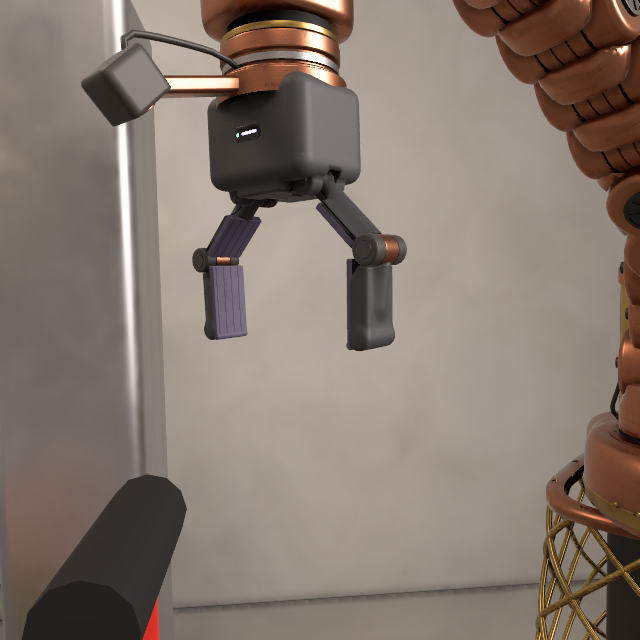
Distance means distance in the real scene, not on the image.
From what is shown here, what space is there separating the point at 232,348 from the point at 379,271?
71.39 inches

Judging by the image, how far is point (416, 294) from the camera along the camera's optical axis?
2095 mm

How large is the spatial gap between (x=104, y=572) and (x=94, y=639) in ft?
0.063

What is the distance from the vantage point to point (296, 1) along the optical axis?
27.4 centimetres

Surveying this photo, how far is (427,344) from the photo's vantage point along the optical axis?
2110mm

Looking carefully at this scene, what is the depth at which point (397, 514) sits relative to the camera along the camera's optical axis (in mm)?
2138

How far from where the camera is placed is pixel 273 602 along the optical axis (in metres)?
2.120

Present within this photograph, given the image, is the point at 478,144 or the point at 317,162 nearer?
the point at 317,162

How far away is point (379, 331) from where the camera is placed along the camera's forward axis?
0.276m

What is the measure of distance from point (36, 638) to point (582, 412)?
90.19 inches

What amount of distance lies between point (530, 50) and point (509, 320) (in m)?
1.765

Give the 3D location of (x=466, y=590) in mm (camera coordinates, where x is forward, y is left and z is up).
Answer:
(2174, -555, -1024)

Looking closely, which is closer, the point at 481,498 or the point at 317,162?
the point at 317,162

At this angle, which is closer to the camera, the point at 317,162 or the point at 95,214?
the point at 317,162

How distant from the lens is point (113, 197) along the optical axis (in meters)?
0.518

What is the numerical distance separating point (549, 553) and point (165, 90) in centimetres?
89.1

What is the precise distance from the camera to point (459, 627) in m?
1.943

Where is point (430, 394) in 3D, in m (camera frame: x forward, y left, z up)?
(2.122, -0.408, -0.275)

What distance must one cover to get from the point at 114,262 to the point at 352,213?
31.6 cm

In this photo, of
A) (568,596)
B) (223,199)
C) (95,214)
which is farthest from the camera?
(223,199)

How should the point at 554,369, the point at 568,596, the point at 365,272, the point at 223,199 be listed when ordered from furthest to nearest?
the point at 554,369 → the point at 223,199 → the point at 568,596 → the point at 365,272

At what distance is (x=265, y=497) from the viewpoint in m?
2.090

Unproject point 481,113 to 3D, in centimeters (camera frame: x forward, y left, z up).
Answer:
(207.7, -58.4, 74.7)
